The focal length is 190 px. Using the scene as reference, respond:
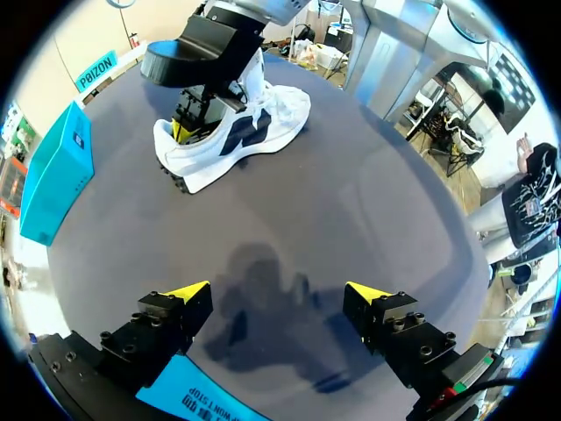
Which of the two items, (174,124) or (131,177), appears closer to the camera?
(174,124)

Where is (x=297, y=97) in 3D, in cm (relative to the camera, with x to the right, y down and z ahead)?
(3.3, -20.6, 27.9)

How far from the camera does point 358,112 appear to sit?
1.230 ft

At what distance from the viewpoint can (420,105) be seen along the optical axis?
1.513 meters

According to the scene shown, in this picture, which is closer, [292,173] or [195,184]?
[195,184]

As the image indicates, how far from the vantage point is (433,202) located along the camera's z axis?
0.314 meters

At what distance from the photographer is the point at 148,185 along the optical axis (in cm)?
27.7

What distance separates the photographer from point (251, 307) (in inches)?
9.10

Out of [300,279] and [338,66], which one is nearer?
[300,279]

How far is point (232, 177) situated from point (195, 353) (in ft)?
0.946

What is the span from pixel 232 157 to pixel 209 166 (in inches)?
1.64

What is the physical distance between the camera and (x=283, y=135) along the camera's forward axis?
0.974 ft

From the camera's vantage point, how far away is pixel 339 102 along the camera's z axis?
1.252 feet

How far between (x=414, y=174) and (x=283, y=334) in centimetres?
41.0

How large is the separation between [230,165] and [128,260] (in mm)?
244

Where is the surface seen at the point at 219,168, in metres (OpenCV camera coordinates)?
(-0.092, -0.071, 0.272)

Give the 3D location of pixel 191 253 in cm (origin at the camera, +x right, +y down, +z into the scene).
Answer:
(-12.9, 5.6, 24.8)

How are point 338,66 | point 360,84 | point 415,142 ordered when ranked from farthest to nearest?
point 338,66, point 415,142, point 360,84

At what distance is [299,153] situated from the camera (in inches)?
12.43

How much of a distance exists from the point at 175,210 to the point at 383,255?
34.8 cm

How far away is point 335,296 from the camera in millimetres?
243

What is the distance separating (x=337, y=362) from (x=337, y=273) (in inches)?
5.88

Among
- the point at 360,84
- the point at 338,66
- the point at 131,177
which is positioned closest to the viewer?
the point at 131,177
